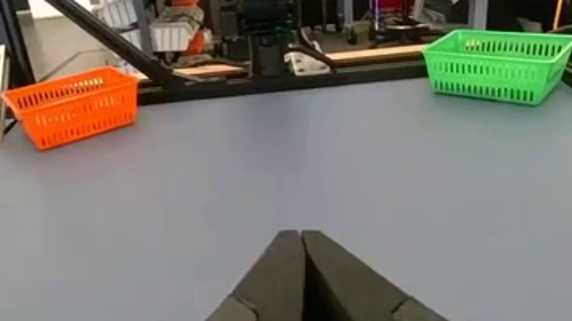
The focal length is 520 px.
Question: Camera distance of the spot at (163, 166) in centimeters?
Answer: 53.6 cm

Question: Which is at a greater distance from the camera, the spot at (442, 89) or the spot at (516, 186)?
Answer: the spot at (442, 89)

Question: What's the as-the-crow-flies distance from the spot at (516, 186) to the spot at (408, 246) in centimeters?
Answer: 12.7 cm

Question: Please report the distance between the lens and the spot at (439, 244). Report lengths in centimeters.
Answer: 38.4 cm

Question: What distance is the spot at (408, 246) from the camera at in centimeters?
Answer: 38.4 cm

